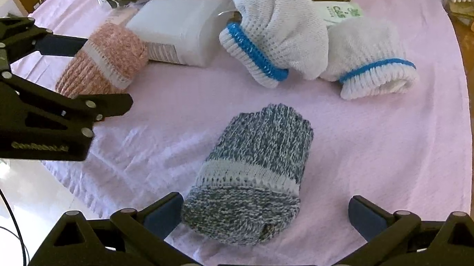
End to end, the grey-blue knit roll at <252, 166> spans about 8.3 centimeters.
The estimated width of the grey-blue knit roll at <252, 166> is 5.1 centimeters.
The grey-blue knit roll at <252, 166> and the pink roll at <104, 59> sit about 14.9 centimeters from each other.
